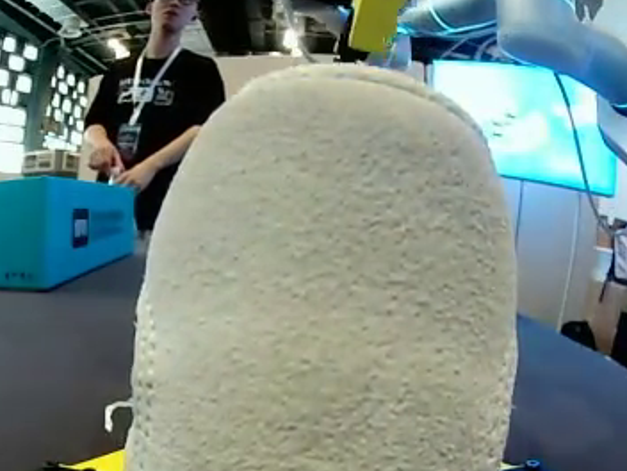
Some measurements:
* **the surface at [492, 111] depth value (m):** 1.8
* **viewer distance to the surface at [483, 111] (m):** 1.8
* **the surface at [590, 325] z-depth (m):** 2.2
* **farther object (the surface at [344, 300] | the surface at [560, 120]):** surface at [560, 120]
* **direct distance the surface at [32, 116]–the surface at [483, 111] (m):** 6.3
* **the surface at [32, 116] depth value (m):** 4.7
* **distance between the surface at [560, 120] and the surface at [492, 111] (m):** 0.4
